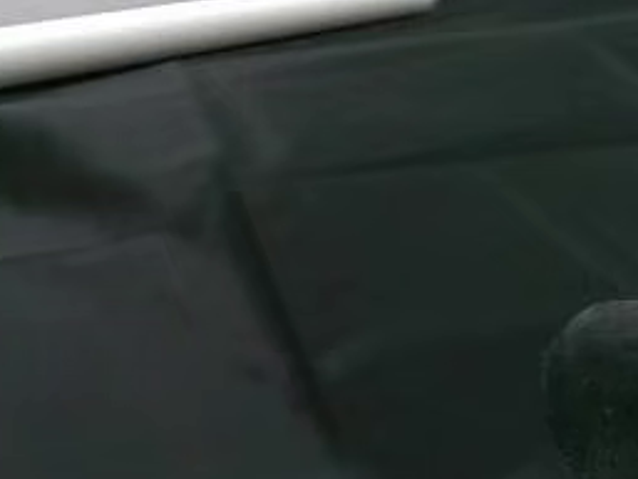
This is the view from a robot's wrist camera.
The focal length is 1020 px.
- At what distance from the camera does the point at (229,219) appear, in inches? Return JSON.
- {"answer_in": 15.0}
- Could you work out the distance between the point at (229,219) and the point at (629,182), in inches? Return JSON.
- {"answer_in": 5.7}
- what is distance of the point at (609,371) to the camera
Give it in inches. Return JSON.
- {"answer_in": 3.7}
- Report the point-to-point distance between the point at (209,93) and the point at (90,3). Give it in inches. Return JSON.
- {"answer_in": 7.2}
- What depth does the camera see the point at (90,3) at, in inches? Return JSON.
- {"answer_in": 25.7}
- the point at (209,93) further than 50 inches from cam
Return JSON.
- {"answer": false}
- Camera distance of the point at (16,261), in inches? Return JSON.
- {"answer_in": 14.2}
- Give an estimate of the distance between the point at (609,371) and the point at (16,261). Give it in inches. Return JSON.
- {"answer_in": 11.8}
